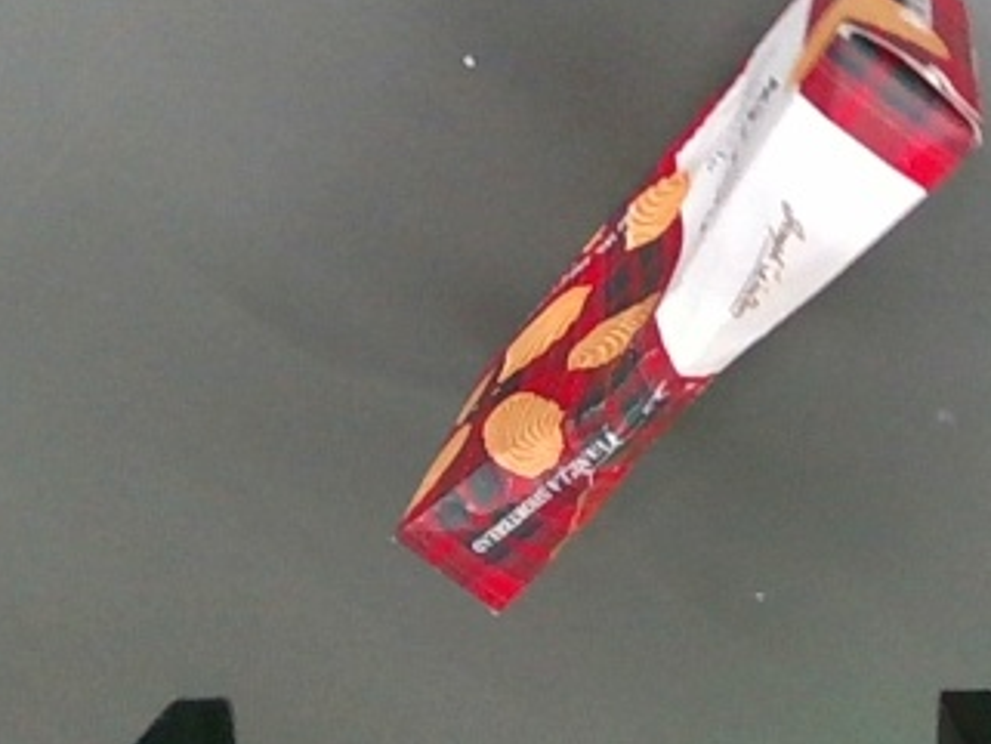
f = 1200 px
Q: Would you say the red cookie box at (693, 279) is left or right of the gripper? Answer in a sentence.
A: To center on the red cookie box at (693, 279), the arm must translate right.
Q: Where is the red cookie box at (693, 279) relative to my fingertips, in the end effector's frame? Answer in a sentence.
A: Measured from the fingertips in the tool frame, the red cookie box at (693, 279) lies 0.8 in to the right, 1.6 in up and 5.6 in forward.
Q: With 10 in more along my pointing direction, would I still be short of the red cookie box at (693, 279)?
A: no
